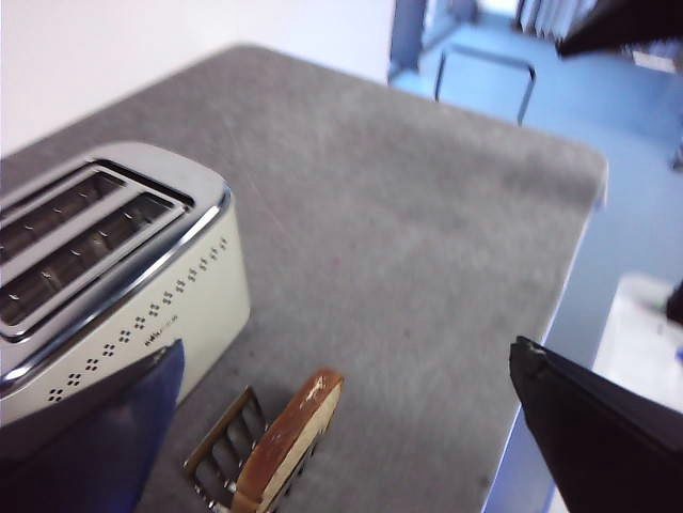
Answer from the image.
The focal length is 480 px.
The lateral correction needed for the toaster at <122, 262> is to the left.
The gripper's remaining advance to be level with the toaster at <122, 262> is 20 cm.
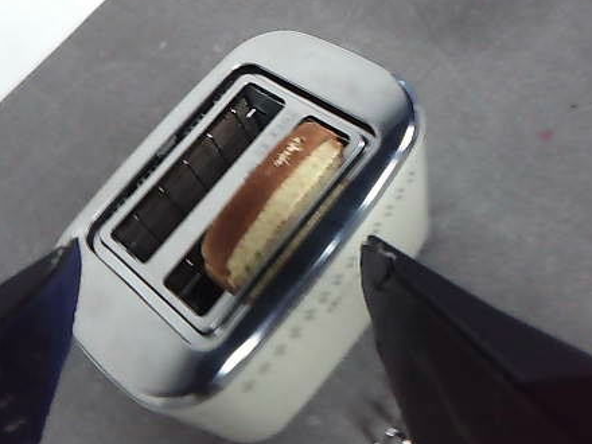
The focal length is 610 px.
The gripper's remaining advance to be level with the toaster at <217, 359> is 15 cm.
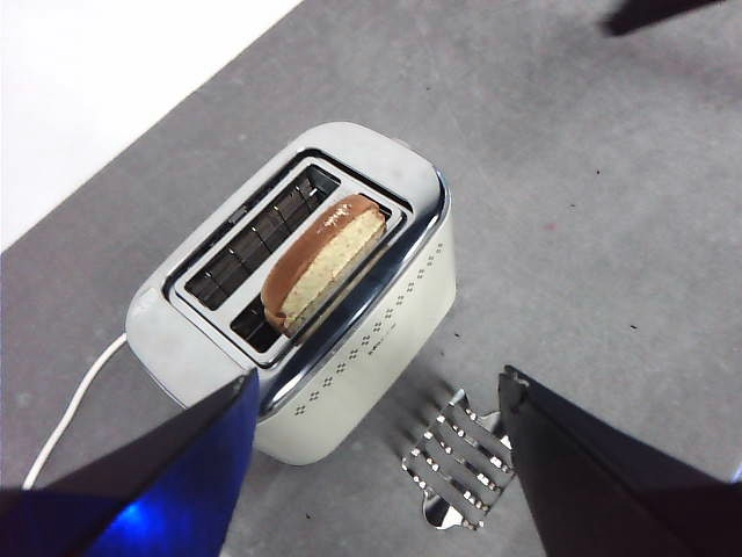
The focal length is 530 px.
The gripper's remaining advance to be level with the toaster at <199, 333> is 22 cm.
